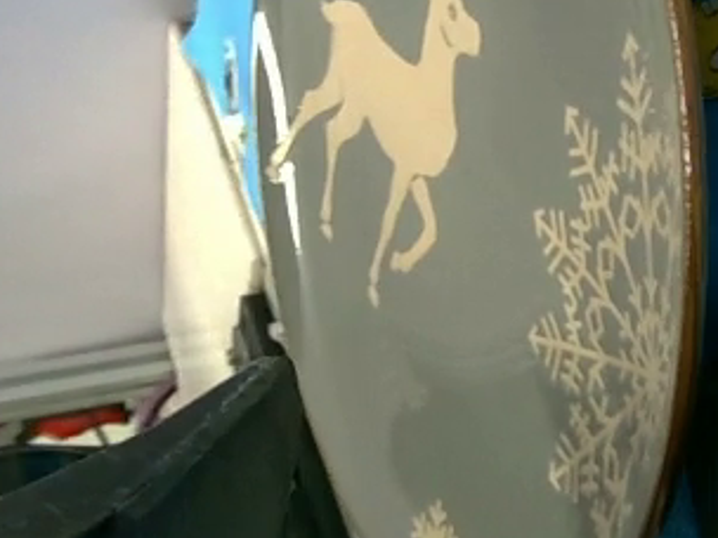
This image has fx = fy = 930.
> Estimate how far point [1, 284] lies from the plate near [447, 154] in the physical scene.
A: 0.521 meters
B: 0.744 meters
A
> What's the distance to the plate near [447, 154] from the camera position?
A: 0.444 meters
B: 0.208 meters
B
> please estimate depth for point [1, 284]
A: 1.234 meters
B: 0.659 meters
B
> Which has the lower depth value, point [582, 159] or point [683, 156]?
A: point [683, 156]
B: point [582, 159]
A
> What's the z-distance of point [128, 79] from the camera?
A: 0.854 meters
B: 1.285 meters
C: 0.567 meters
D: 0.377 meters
C
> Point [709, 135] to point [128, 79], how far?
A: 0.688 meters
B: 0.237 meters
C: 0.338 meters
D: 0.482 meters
D
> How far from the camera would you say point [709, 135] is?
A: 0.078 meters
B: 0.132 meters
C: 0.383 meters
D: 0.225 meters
B
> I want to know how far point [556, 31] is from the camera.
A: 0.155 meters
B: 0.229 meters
A
